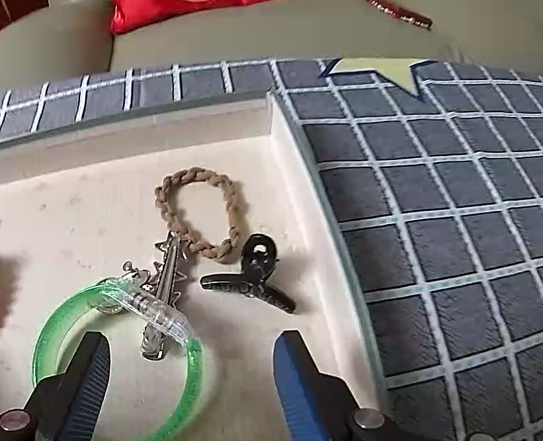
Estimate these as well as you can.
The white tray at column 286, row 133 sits twenty-two centimetres from the camera.
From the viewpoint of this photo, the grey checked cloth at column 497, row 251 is twenty-one centimetres away.
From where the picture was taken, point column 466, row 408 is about sixteen centimetres away.
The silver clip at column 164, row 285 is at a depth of eighteen centimetres.
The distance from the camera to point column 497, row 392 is sixteen centimetres.
